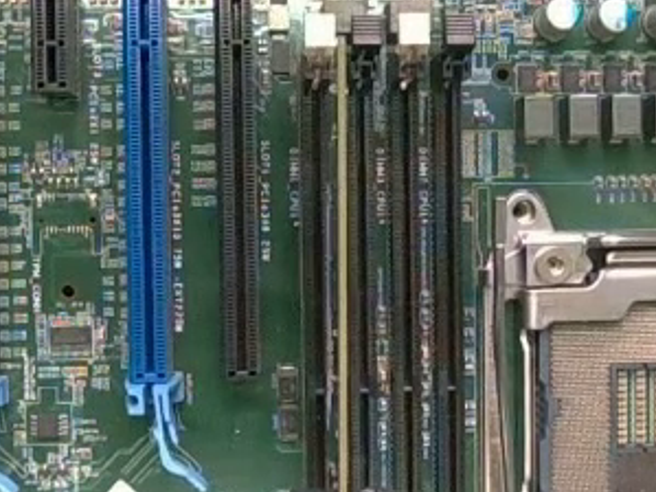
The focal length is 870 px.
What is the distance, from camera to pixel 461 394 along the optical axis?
0.673 ft

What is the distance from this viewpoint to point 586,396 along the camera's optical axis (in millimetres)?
208

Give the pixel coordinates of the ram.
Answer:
(343, 266)

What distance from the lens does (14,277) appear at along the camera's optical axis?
0.650ft

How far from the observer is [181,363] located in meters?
0.20

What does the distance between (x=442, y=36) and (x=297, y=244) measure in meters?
0.06

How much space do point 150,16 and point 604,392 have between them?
0.450ft

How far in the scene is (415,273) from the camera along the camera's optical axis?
0.669ft

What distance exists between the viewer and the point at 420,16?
0.610 feet

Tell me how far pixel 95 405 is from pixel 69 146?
61mm

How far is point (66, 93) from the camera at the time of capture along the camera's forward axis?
7.54 inches

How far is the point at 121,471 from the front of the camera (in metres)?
0.20

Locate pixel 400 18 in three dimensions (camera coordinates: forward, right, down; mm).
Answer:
(185, 15, -49)

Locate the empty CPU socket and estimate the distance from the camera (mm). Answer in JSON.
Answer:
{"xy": [650, 396], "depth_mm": 210}

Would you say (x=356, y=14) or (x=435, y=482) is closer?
(x=356, y=14)

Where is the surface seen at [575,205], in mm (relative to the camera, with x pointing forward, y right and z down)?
(209, 59, -10)

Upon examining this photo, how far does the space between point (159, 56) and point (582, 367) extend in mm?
122

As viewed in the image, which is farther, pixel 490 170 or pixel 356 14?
pixel 490 170
